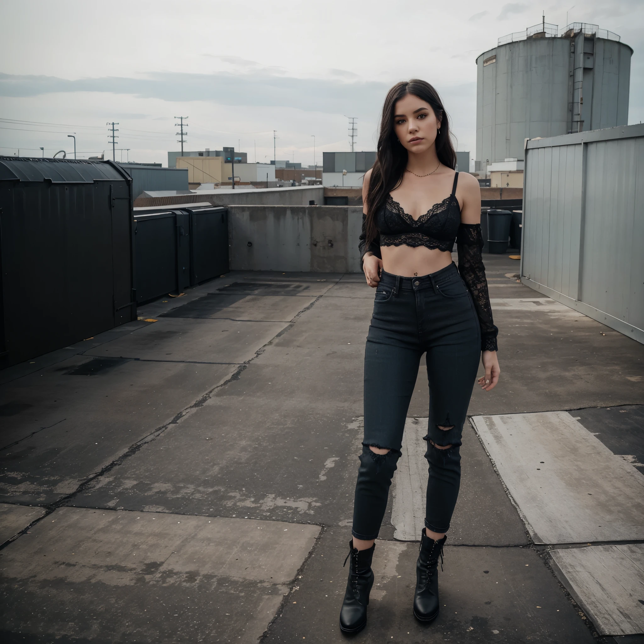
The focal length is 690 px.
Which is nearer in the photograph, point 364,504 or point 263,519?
point 364,504

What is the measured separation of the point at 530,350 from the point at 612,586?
4.75 meters

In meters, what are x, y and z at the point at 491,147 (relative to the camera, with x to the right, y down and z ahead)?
(12.69, -13.06, 51.81)

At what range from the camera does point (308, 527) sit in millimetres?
3527

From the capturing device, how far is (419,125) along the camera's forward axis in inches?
104

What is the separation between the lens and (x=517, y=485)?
158 inches

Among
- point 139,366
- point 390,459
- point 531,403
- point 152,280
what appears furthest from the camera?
point 152,280

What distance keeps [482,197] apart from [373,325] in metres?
42.3

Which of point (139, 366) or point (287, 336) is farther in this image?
point (287, 336)

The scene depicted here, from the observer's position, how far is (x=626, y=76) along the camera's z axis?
49.5 meters

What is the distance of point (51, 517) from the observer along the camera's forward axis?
369 cm

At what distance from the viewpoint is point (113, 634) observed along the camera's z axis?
264 centimetres

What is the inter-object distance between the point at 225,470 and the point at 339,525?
1.05 meters

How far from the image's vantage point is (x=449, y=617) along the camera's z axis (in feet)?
8.91

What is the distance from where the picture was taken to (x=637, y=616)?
106 inches

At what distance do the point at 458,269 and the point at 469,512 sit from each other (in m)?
1.55

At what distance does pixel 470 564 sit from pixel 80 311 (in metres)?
6.27

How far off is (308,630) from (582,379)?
4.37 meters

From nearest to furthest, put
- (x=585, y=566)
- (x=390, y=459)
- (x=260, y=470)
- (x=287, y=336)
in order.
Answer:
(x=390, y=459) < (x=585, y=566) < (x=260, y=470) < (x=287, y=336)

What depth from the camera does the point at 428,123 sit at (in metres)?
2.66

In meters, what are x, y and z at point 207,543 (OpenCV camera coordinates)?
(-0.56, 1.08, 3.38)

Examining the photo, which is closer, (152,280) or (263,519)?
(263,519)

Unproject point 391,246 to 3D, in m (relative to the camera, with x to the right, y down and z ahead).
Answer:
(0.27, -0.29, 2.70)
